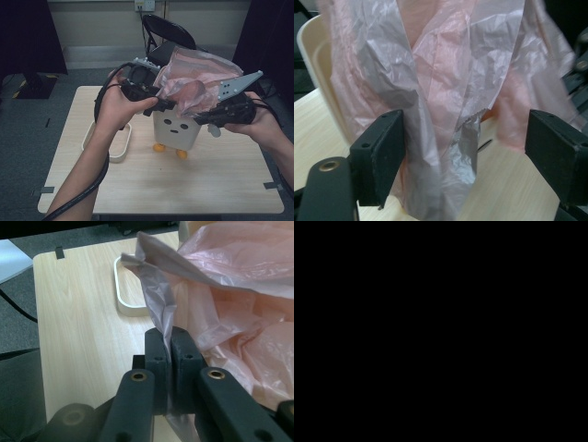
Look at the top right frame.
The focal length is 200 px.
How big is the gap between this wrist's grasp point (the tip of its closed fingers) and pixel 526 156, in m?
0.395

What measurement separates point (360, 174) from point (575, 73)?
17.0 centimetres

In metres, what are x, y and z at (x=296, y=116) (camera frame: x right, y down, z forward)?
(-0.325, 0.013, 0.455)

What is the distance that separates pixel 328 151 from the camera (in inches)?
16.38

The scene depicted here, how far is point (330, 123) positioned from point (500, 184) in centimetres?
39.5

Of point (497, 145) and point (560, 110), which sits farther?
point (497, 145)

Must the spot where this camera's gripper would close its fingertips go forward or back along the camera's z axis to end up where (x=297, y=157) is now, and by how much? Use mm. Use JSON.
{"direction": "forward", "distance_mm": 289}

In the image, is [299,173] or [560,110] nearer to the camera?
[560,110]

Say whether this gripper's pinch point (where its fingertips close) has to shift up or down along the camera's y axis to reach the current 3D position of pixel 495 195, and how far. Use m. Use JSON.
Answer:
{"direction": "down", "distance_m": 0.163}

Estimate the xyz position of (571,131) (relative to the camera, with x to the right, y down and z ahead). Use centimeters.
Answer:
(4.9, 0.8, 7.4)

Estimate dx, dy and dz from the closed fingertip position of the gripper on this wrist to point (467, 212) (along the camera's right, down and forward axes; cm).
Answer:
(3.7, 18.4, 26.0)

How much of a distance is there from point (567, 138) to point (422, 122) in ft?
0.190

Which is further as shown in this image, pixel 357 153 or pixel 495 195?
pixel 495 195

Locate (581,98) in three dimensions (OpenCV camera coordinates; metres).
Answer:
(0.110, -0.009, 0.153)

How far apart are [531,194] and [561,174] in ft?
1.280

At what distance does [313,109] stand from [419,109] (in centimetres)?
47.5

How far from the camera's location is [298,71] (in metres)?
1.379

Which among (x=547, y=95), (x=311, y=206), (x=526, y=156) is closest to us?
(x=311, y=206)

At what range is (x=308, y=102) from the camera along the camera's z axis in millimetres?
479

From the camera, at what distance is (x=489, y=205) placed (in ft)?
1.257

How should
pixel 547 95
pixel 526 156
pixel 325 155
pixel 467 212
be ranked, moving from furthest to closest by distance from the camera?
pixel 526 156
pixel 325 155
pixel 467 212
pixel 547 95

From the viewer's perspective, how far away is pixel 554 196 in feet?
1.326

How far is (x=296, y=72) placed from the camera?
4.506ft

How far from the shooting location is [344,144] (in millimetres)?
428

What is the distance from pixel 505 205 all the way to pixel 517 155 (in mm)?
113

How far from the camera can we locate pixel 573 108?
0.150 m

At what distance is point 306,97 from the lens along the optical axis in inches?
19.14
